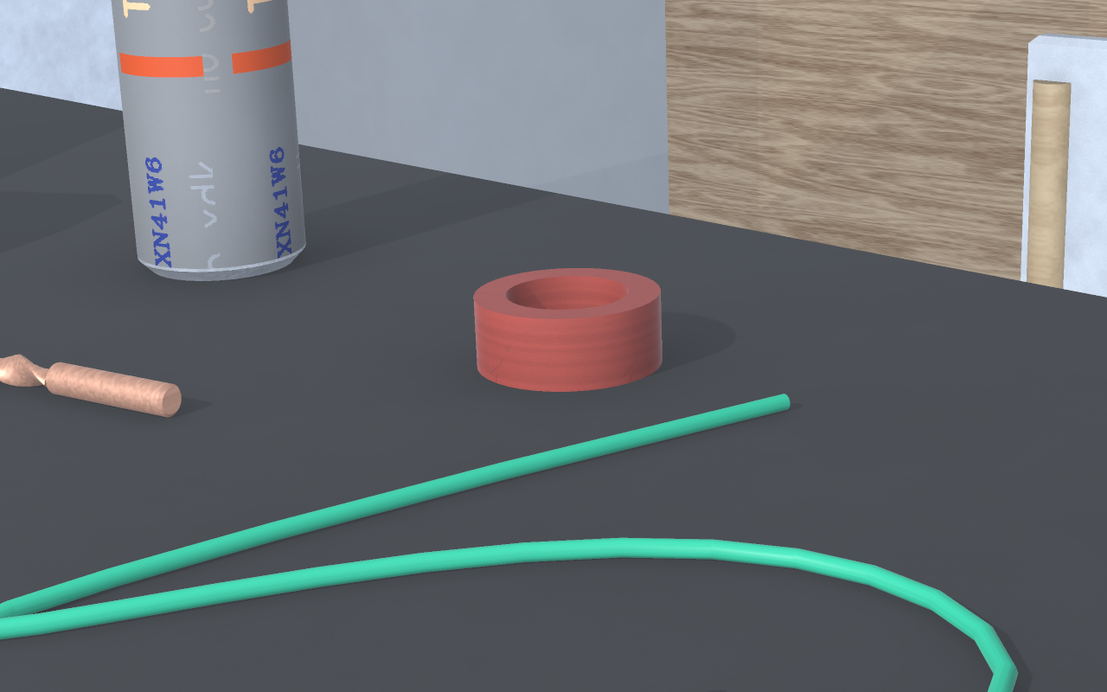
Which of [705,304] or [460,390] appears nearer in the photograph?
[460,390]

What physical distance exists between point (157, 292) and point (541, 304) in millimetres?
137

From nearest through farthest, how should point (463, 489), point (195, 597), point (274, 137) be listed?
point (195, 597) < point (463, 489) < point (274, 137)

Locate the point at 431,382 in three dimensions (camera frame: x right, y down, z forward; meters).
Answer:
(-0.031, 0.009, 0.510)

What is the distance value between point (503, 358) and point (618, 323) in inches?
1.21

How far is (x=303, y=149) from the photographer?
2.646ft

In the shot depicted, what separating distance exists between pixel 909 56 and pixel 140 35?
10.836 feet

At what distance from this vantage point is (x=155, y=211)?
1.998ft

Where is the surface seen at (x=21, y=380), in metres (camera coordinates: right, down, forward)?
(-0.138, 0.009, 0.517)

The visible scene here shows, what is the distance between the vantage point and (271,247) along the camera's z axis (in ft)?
2.018

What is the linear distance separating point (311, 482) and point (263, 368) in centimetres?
8.8

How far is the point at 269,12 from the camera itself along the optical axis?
599 millimetres

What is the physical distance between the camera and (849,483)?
43.2 centimetres

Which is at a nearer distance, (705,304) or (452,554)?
(452,554)

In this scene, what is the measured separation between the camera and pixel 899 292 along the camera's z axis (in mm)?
573

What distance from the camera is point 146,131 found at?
0.602m

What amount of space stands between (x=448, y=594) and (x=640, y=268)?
0.791 ft

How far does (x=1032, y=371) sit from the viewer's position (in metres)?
0.501

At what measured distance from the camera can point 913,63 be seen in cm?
376.3

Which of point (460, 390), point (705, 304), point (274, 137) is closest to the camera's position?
point (460, 390)

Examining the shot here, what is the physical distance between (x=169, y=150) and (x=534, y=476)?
0.211m

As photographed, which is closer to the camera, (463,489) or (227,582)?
(227,582)

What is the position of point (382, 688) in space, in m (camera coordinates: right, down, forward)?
(-0.030, 0.060, 0.348)
